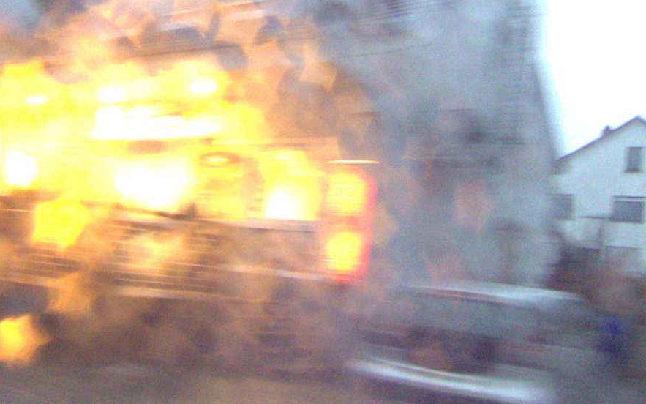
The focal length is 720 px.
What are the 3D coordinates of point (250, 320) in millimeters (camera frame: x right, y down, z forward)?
(-942, 1497, 9367)

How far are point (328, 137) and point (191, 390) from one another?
162 inches

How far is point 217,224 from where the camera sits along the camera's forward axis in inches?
444

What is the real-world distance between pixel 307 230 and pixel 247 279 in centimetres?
125

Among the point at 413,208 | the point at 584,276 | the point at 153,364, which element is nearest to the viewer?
the point at 153,364

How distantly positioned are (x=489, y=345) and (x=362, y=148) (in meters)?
4.76

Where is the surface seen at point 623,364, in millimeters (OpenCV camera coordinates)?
(5849, 3036, 13606)

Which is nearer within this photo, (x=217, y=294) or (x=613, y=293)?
(x=217, y=294)

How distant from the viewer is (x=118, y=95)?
1223 centimetres

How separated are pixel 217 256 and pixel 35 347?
2.68 m

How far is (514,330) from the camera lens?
219 inches

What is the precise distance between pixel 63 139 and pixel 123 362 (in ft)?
20.5

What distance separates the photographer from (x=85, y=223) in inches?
318

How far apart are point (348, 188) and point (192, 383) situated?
10.7 ft

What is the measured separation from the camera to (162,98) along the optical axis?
471 inches

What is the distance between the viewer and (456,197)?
39.6ft

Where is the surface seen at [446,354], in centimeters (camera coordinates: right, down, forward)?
(100, 119, 573)

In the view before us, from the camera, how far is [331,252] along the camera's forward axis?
9.97 meters

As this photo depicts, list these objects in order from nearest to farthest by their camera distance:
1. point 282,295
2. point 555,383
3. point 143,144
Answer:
point 555,383
point 282,295
point 143,144

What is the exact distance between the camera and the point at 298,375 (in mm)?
8756

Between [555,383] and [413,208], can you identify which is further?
[413,208]

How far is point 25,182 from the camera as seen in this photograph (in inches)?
592

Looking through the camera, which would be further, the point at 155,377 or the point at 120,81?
the point at 120,81
